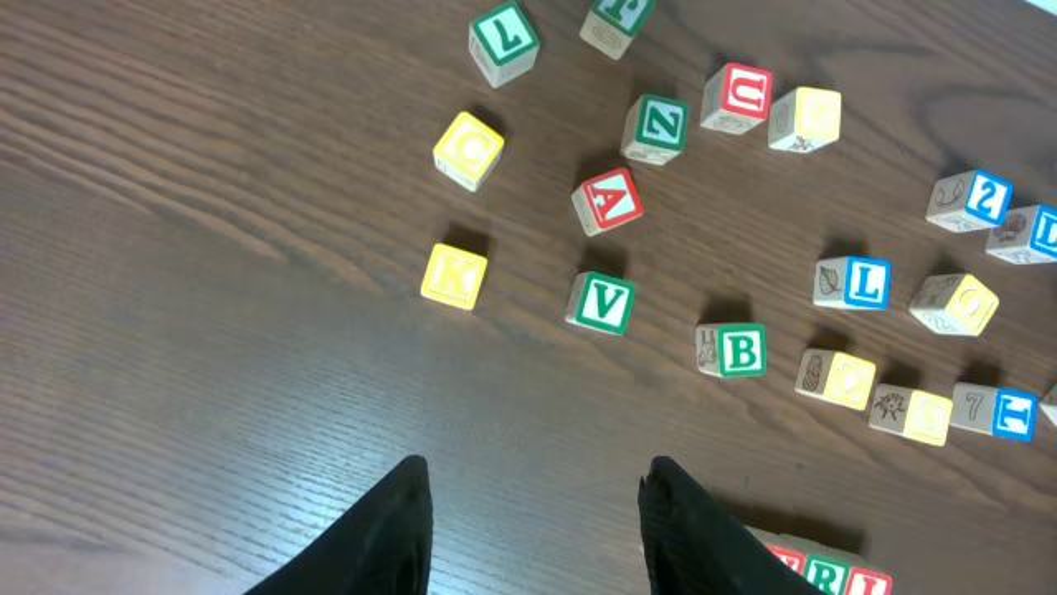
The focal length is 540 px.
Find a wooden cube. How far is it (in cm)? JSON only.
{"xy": [606, 200], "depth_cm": 30.6}
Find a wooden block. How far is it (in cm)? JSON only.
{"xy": [955, 304], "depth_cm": 33.6}
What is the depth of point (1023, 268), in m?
0.379
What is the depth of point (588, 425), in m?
0.333
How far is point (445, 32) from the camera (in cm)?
32.6
